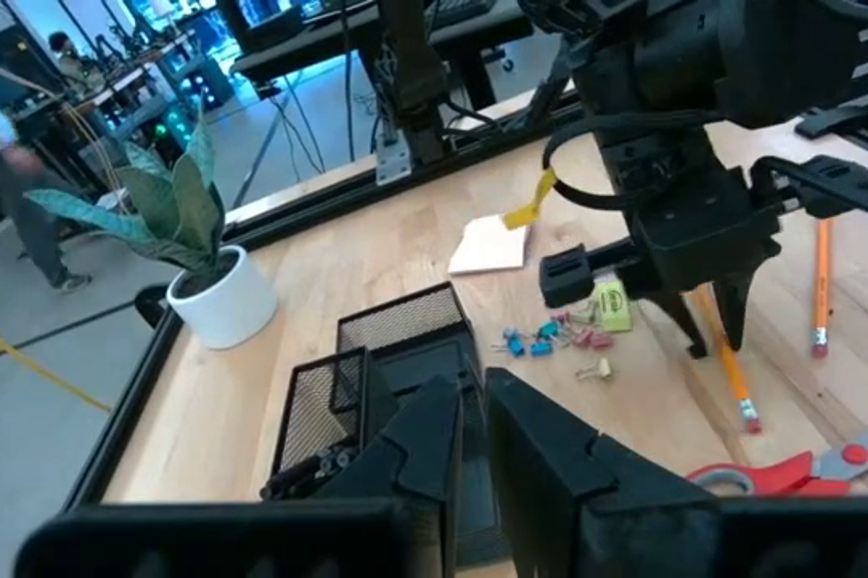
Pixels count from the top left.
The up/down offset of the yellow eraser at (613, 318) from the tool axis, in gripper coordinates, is 95 mm down.
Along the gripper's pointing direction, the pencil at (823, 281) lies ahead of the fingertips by 230 mm.
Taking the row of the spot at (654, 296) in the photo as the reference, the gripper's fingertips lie below it.
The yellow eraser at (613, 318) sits 313 mm from the gripper's fingertips.
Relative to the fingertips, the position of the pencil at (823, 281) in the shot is higher.
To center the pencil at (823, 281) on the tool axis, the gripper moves 258 mm to the right and 53 mm down.
